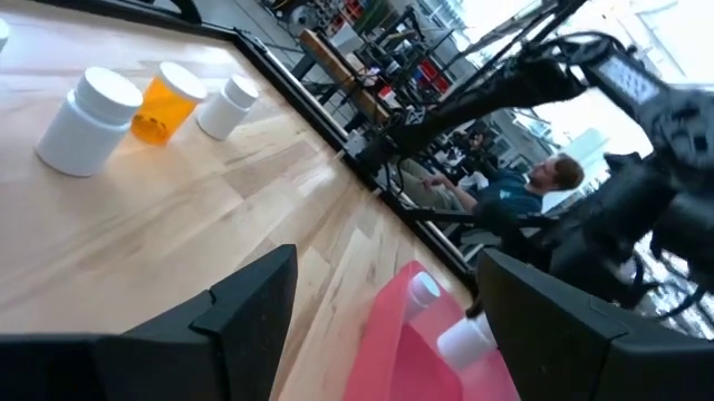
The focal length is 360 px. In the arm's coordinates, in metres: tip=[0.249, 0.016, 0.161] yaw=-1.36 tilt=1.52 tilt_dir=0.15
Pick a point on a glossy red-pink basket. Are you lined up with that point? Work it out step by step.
Glossy red-pink basket: at (403, 379)
Going straight down, the gripper lands: below the image
Error right in the image ≈ 0.216 m
Error up in the image ≈ 0.182 m
Image right, in the arm's axes = (cos(yaw), sin(yaw)) = (cos(-1.36), sin(-1.36)) = (0.209, -0.978)
Image up, in the arm's axes = (-sin(yaw), cos(yaw)) = (0.978, 0.209)
Move = error right * image right + error up * image up = 0.216 * (0.209, -0.978) + 0.182 * (0.978, 0.209) = (0.223, -0.173) m
New position = tip + move = (0.249, 0.016) + (0.223, -0.173) = (0.472, -0.157) m
Length of the move = sqrt(0.223^2 + (-0.173)^2) = 0.282 m
Lined up (within 0.02 m)? 0.282 >= 0.02, so no
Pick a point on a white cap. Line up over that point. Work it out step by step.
White cap: at (184, 84)
Going straight down, the gripper lands: below the image
Error right in the image ≈ -0.138 m
Error up in the image ≈ 0.244 m
Image right, in the arm's axes = (cos(yaw), sin(yaw)) = (cos(-1.36), sin(-1.36)) = (0.209, -0.978)
Image up, in the arm's axes = (-sin(yaw), cos(yaw)) = (0.978, 0.209)
Move = error right * image right + error up * image up = -0.138 * (0.209, -0.978) + 0.244 * (0.978, 0.209) = (0.210, 0.186) m
New position = tip + move = (0.249, 0.016) + (0.210, 0.186) = (0.459, 0.202) m
Length of the move = sqrt(0.210^2 + 0.186^2) = 0.281 m
Lined up before the move (within 0.02 m)? 0.281 >= 0.02, so no
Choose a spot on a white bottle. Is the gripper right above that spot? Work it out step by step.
White bottle: at (90, 124)
Going straight down, the gripper lands: below the image
Error right in the image ≈ -0.141 m
Error up in the image ≈ 0.141 m
Image right, in the arm's axes = (cos(yaw), sin(yaw)) = (cos(-1.36), sin(-1.36)) = (0.209, -0.978)
Image up, in the arm's axes = (-sin(yaw), cos(yaw)) = (0.978, 0.209)
Move = error right * image right + error up * image up = -0.141 * (0.209, -0.978) + 0.141 * (0.978, 0.209) = (0.108, 0.167) m
New position = tip + move = (0.249, 0.016) + (0.108, 0.167) = (0.357, 0.183) m
Length of the move = sqrt(0.108^2 + 0.167^2) = 0.199 m
Lined up (within 0.02 m)? 0.199 >= 0.02, so no
